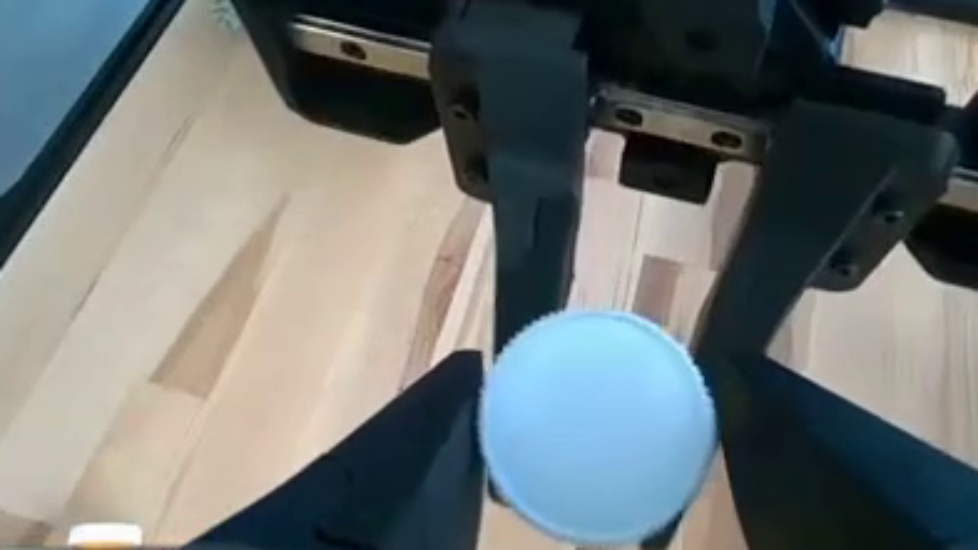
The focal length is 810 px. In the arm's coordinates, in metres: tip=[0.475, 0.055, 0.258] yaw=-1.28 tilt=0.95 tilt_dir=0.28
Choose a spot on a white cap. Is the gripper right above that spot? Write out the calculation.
White cap: at (598, 416)
Spot straight below the gripper: (615, 379)
Error right in the image ≈ -0.004 m
Error up in the image ≈ -0.008 m
Image right, in the arm's axes = (cos(yaw), sin(yaw)) = (cos(-1.28), sin(-1.28)) = (0.287, -0.958)
Image up, in the arm's axes = (-sin(yaw), cos(yaw)) = (0.958, 0.287)
Move = error right × image right + error up × image up = -0.004 × (0.287, -0.958) + (-0.008) × (0.958, 0.287) = (-0.009, 0.002) m
New position = tip + move = (0.475, 0.055) + (-0.009, 0.002) = (0.466, 0.057) m
Distance to move = √((-0.009)² + 0.002²) = 0.009 m
Lined up (within 0.02 m)? 0.009 < 0.02, so yes
